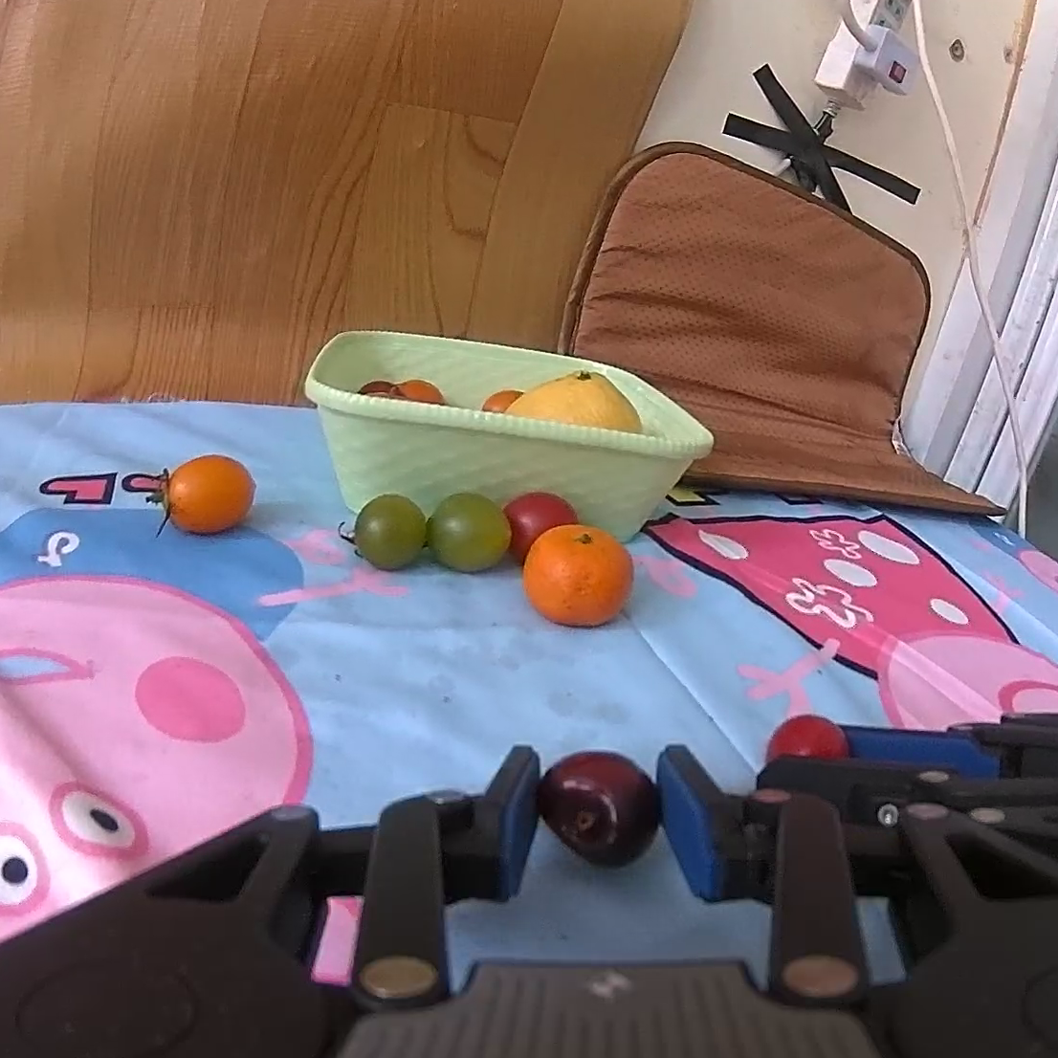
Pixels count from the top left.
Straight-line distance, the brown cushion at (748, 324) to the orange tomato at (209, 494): 45.7 cm.
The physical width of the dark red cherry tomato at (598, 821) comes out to 2.7 cm.
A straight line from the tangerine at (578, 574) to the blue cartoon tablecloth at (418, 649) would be 5.8 cm long.
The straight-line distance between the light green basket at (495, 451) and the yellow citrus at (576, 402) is 5.3 cm.
